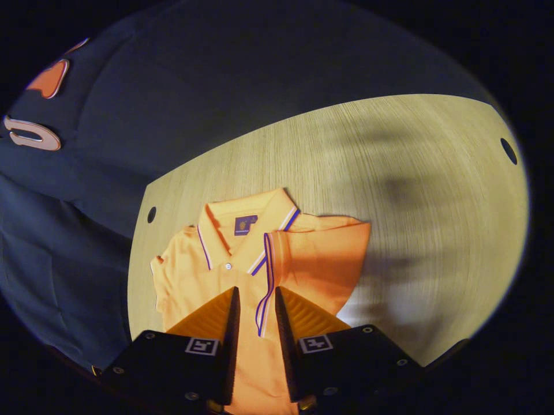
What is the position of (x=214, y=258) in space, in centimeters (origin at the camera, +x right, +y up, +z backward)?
(-8.5, -8.2, -23.9)

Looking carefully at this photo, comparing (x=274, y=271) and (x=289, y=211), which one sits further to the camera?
(x=289, y=211)

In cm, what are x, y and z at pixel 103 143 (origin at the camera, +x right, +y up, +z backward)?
(-36.8, 16.9, -24.2)

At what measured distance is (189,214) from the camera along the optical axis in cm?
32.2

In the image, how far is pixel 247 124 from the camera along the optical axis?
0.28 m

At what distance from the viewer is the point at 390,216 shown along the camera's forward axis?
15.8cm

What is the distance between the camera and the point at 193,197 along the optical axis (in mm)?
332

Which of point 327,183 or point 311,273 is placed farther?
point 327,183

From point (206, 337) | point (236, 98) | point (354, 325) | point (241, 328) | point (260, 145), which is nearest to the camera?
point (206, 337)

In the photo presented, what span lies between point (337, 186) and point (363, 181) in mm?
30

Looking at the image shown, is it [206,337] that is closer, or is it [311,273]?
[206,337]

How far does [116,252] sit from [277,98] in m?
1.11

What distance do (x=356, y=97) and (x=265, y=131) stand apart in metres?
0.17

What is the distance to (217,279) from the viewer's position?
0.22 m

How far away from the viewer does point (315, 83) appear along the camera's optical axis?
0.19 meters

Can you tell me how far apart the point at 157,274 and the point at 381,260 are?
401mm

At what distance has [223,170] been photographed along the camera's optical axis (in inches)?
12.07

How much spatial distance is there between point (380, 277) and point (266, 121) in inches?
11.48

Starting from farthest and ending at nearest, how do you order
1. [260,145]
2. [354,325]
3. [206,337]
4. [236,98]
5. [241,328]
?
[260,145] → [236,98] → [241,328] → [354,325] → [206,337]

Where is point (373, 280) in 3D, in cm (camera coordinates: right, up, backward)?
(9.5, -7.7, -14.6)

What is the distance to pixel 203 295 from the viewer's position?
8.75 inches

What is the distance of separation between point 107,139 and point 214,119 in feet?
0.82

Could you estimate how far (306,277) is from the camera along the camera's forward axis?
0.17 metres
